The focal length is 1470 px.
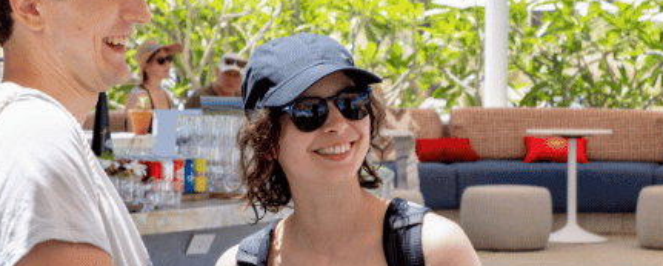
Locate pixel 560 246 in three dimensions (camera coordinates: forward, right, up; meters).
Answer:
(10.97, 1.73, -0.86)

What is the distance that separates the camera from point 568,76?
1467 centimetres

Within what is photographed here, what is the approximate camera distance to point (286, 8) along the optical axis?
553 inches

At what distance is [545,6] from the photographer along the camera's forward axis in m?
16.2

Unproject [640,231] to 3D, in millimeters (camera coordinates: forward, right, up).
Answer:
(10818, 2306, -733)

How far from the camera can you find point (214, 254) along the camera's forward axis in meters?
4.91

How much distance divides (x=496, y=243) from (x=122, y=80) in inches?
353

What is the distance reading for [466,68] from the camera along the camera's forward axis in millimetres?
15454

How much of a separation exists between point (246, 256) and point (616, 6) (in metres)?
13.3

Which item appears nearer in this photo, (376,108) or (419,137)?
(376,108)

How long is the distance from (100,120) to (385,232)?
1.09 metres

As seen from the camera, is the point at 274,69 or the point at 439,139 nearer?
the point at 274,69

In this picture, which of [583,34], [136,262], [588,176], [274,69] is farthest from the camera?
[583,34]

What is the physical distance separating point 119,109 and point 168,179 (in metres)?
7.20

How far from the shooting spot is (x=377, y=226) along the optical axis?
2.29 m

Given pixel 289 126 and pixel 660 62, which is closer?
pixel 289 126

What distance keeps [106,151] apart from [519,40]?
1169 cm

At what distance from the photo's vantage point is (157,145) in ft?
17.0

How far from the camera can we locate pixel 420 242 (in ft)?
7.34

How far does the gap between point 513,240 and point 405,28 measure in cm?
576

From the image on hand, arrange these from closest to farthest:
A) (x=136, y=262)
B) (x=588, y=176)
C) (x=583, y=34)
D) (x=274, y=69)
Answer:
(x=136, y=262)
(x=274, y=69)
(x=588, y=176)
(x=583, y=34)

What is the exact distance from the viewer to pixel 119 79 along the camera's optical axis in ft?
6.05

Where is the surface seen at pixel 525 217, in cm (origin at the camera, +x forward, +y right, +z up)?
(1062, 141, -62)
